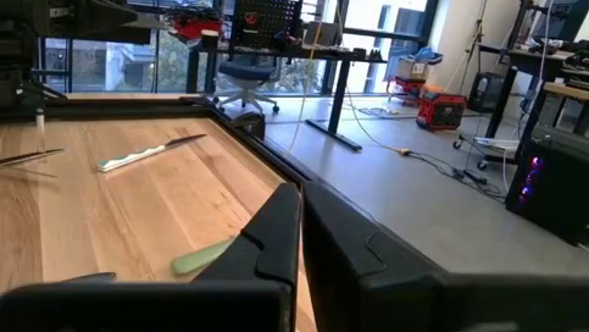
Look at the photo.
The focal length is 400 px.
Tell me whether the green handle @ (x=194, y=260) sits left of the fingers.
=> Yes.
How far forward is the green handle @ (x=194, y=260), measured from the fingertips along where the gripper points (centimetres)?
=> Roughly 21.2 cm.
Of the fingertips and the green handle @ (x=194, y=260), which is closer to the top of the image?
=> The fingertips.
